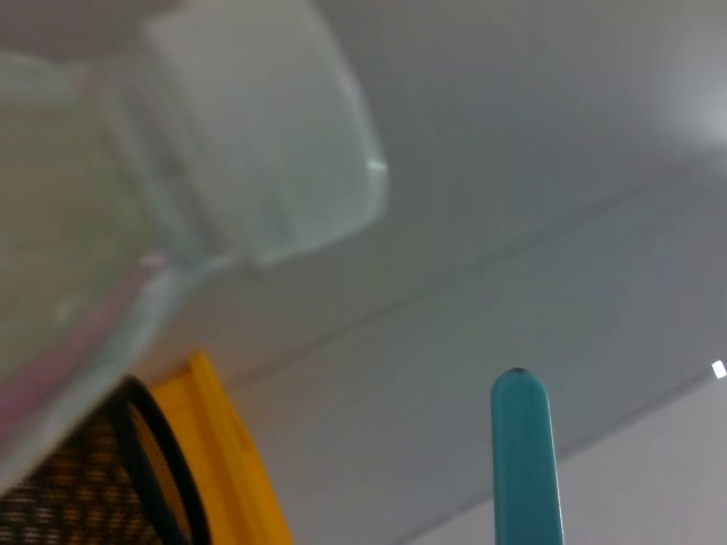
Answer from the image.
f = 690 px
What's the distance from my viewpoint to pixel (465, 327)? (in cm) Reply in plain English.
60.8 cm.

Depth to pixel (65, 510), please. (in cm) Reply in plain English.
Roughly 26.2 cm.

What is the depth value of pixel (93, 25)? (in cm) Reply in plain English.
The camera is 32.8 cm from pixel (93, 25).

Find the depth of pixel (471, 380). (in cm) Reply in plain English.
It's roughly 67.0 cm from the lens.

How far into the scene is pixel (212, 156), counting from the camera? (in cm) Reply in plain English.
Estimated at 39.6 cm.

